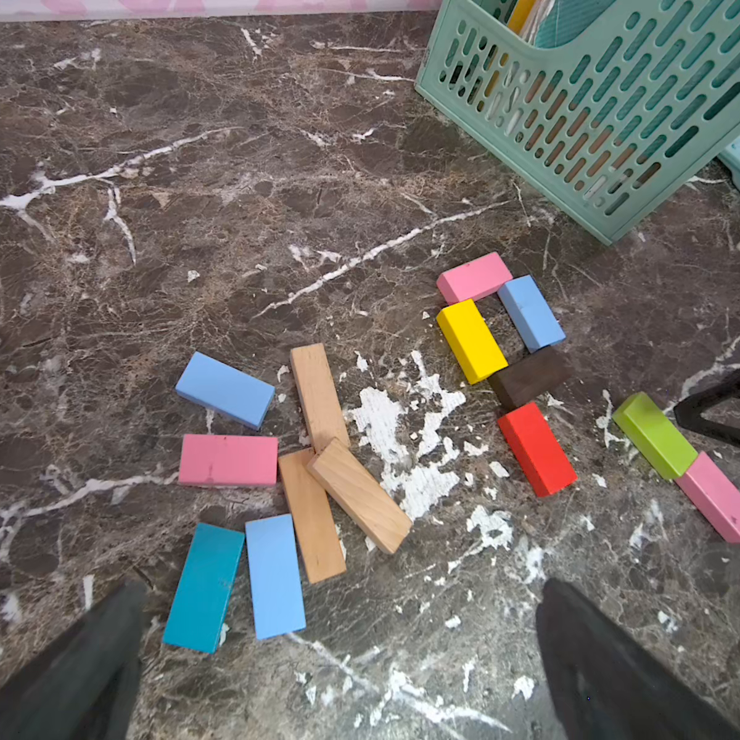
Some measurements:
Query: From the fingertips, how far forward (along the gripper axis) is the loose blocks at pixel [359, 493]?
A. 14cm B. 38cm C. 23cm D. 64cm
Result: A
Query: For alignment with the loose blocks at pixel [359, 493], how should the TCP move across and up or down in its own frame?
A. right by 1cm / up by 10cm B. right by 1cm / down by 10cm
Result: B
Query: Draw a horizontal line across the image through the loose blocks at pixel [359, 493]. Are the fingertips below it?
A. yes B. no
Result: A
